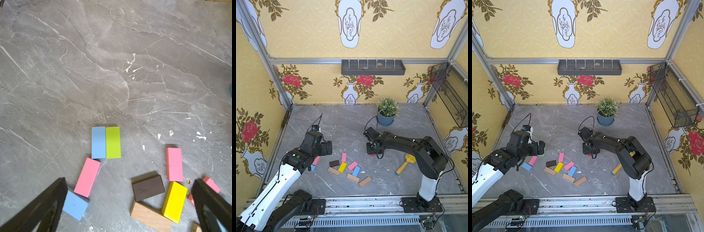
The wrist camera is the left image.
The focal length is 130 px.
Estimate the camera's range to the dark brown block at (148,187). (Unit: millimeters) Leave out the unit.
251

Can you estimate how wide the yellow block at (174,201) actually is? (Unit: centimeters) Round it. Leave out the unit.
4

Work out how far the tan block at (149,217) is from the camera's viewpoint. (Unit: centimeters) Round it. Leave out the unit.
24

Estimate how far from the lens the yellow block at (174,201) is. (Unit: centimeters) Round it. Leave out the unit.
25

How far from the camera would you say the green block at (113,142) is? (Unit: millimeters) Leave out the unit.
269

